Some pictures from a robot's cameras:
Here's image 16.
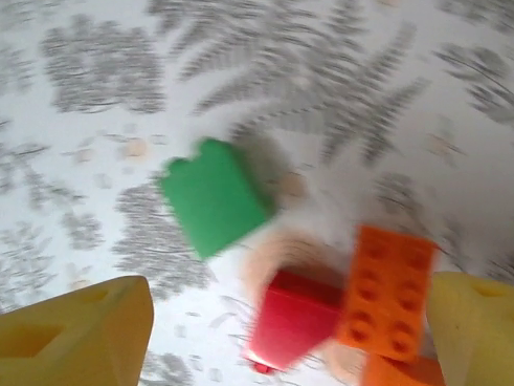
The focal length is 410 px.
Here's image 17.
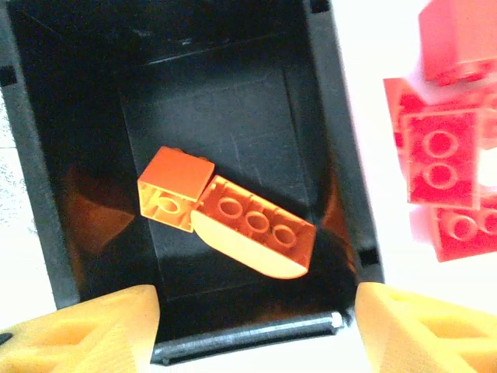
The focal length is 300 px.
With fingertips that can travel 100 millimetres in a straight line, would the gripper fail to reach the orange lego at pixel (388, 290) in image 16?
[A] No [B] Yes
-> [A] No
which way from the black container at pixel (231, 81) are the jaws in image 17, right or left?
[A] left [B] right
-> [B] right
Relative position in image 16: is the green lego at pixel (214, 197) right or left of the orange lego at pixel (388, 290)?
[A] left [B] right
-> [A] left
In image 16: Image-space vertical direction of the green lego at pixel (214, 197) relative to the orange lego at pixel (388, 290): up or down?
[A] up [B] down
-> [A] up
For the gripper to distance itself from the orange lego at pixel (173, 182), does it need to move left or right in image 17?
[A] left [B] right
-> [B] right
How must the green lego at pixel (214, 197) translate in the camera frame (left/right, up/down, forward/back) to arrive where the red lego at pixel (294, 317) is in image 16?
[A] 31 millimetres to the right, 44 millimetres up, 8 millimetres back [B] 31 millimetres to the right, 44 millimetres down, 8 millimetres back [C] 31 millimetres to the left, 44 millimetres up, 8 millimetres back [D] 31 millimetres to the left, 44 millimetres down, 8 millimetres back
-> [B] 31 millimetres to the right, 44 millimetres down, 8 millimetres back
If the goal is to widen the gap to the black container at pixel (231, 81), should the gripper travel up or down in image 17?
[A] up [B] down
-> [B] down
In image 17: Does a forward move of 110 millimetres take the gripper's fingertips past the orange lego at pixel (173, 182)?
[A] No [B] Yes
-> [B] Yes
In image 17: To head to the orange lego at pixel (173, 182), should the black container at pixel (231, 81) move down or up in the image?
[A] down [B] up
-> [A] down
